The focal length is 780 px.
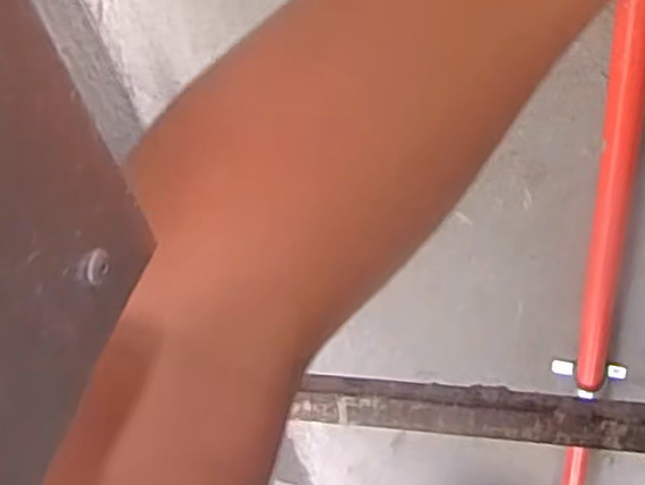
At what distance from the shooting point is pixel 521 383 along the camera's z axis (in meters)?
0.760

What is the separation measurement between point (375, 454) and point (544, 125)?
60.7 cm

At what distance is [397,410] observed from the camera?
50.6 centimetres

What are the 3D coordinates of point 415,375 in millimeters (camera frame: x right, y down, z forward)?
(98, 134, 802)

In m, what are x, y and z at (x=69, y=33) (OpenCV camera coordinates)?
(-0.159, -0.137, 0.535)

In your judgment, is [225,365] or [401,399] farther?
[401,399]

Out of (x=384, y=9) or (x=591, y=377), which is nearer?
(x=384, y=9)

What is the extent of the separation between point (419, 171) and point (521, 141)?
317 millimetres

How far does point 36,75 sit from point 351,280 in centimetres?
11.6

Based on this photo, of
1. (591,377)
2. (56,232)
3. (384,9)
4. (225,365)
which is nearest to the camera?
(56,232)

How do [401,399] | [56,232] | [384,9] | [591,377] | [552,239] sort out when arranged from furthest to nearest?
[591,377], [552,239], [401,399], [384,9], [56,232]

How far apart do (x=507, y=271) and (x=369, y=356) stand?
203 millimetres

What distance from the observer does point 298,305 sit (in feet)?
0.798

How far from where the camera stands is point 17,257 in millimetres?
165

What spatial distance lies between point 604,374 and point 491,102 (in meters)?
0.561

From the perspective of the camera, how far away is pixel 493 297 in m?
0.674

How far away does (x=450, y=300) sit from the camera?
27.40 inches

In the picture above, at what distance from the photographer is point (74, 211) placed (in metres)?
0.178

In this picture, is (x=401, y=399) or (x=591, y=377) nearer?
(x=401, y=399)

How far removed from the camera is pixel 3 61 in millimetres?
152

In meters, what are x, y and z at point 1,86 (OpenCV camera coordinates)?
(-0.056, -0.029, 0.152)

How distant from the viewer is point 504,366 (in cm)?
75.4
